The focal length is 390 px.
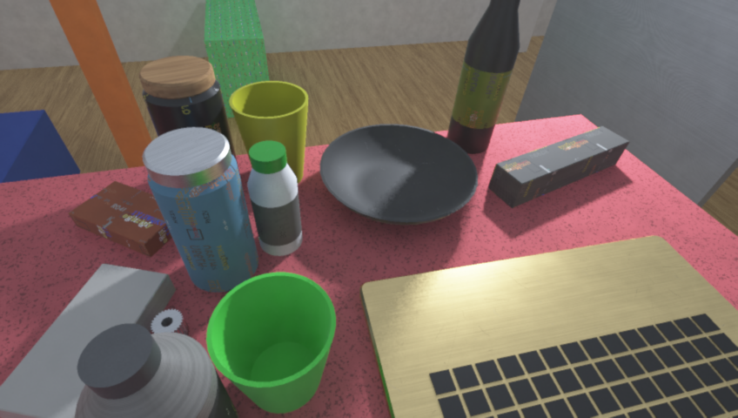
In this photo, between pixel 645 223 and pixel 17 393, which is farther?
pixel 645 223

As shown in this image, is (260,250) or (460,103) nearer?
(260,250)

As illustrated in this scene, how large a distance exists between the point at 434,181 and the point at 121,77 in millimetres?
1471

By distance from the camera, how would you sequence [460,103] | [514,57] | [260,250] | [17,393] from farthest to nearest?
[460,103], [514,57], [260,250], [17,393]

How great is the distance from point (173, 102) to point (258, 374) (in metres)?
0.25

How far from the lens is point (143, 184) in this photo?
17.78 inches

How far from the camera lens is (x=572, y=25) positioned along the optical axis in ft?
4.88

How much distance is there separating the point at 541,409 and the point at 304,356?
181 millimetres

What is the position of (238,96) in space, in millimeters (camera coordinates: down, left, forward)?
(-120, 140, 413)

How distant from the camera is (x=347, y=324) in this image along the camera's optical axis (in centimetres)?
33.5

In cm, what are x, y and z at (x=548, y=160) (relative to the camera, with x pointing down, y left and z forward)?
(-5.8, -21.5, 46.2)

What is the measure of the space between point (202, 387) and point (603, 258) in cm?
37.6

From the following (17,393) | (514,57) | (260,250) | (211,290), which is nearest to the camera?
(17,393)

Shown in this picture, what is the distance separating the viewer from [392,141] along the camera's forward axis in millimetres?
507

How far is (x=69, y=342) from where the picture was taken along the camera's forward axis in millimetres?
285

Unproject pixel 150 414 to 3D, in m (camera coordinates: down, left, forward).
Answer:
(0.096, 0.101, 0.180)

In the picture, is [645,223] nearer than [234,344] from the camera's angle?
No

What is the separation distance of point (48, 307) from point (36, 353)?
0.224 feet

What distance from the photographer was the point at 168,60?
37.9 centimetres

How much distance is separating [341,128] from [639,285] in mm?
2019

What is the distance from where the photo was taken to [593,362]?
309 millimetres

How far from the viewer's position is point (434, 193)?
1.509ft

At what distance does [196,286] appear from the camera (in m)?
0.35
